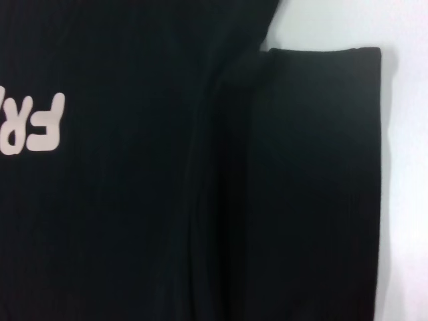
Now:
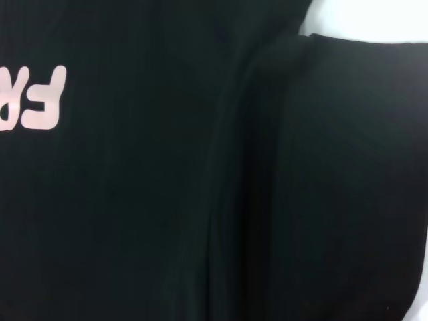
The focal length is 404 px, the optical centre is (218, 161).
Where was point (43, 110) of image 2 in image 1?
[45, 133]
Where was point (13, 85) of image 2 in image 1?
[18, 113]
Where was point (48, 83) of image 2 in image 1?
[49, 109]
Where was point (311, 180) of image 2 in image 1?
[278, 176]
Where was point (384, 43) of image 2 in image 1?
[333, 51]
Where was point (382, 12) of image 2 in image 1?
[331, 24]
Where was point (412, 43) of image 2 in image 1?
[357, 48]
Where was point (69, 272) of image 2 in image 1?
[73, 276]
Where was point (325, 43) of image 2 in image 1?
[283, 56]
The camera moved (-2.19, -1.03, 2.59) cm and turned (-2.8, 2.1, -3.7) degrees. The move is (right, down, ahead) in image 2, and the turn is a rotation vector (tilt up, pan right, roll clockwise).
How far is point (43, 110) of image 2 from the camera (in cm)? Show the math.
In image 1: (45, 133)
Lens distortion: small
With the camera's turn undone = (45, 133) rotated by (2.8, -2.1, 3.7) degrees = (29, 101)
Parallax in x = 29 - 43 = -14 px
Pixels from centre = 29 - 218 = -189 px
Depth = (focal length * move right - pixels from centre * move ahead) / parallax = (404 * (-2.19) - (-189) * 2.59) / (-14) = (-884.76 - (-489.51)) / (-14) = -395.25 / (-14) = 28.2 cm
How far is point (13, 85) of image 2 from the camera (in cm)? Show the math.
In image 1: (18, 113)
Lens distortion: small
With the camera's turn undone = (18, 113) rotated by (2.8, -2.1, 3.7) degrees = (2, 78)
Parallax in x = 2 - 13 = -11 px
Pixels from centre = 2 - 218 = -216 px
Depth = (focal length * move right - pixels from centre * move ahead) / parallax = (404 * (-2.19) - (-216) * 2.59) / (-11) = (-884.76 - (-559.44)) / (-11) = -325.32 / (-11) = 29.6 cm
